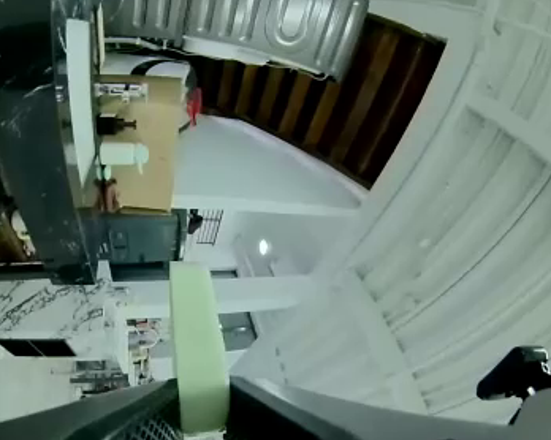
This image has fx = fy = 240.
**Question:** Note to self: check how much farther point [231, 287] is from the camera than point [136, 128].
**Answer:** Seen from the camera, point [231, 287] lies further off than point [136, 128] by about 125 cm.

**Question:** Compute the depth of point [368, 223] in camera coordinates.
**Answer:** The camera depth at point [368, 223] is 206 cm.

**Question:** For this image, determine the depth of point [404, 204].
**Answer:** The z-distance from the camera to point [404, 204] is 190 cm.

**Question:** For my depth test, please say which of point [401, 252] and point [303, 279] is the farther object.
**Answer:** In this photo, of point [401, 252] and point [303, 279], the more distant one is point [303, 279].

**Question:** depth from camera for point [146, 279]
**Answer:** The camera's distance to point [146, 279] comes out to 197 cm.

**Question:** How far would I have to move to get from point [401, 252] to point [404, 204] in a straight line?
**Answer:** As the crow flies, point [401, 252] to point [404, 204] is 43 cm.

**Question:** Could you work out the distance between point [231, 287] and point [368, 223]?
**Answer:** Point [231, 287] and point [368, 223] sit about 130 cm from each other.

